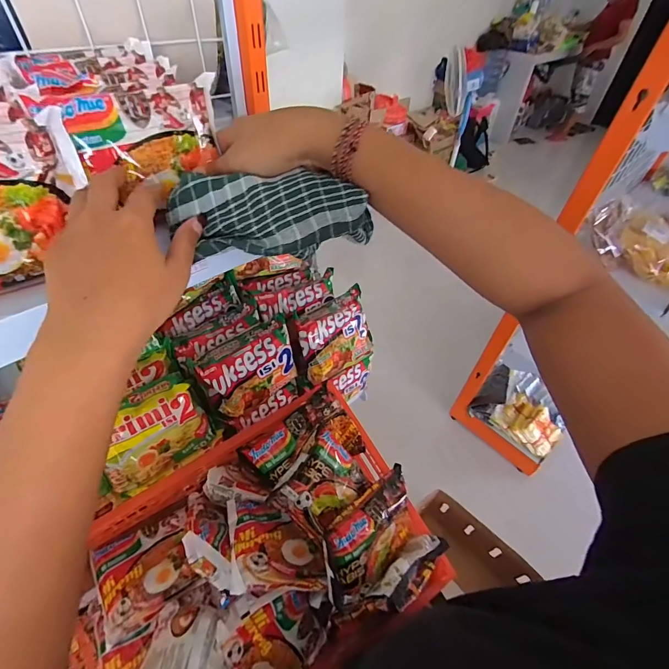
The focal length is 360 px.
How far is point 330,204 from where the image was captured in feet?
0.888

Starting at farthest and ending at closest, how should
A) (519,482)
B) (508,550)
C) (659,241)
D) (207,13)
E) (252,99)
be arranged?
(519,482) > (508,550) > (659,241) > (252,99) > (207,13)

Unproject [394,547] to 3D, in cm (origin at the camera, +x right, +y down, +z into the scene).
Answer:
(7.0, 24.7, 41.8)

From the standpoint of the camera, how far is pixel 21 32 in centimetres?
35.3

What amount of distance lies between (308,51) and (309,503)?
2.409 meters

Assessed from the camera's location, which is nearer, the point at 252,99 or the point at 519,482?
the point at 252,99

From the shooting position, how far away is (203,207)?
0.905ft

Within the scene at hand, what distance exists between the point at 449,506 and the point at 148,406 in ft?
3.631

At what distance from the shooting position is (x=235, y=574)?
0.365 meters

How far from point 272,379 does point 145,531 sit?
249mm

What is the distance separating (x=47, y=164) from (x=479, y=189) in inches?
11.79

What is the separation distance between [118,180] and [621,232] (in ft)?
3.673

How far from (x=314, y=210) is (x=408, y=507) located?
1.209 feet

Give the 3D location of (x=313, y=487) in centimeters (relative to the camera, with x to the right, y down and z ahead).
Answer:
(-2.3, 16.9, 39.9)

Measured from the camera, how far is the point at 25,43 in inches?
14.09

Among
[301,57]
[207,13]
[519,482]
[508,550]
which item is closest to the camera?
[207,13]

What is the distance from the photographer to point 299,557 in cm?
39.9

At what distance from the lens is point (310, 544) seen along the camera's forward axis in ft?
1.366

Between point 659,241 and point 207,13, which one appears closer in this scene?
point 207,13

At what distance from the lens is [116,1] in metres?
0.383

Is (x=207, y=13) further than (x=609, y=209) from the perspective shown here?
No

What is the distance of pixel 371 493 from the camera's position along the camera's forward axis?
42.0 cm

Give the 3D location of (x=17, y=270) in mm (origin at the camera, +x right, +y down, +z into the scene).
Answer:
(-217, -44, 247)
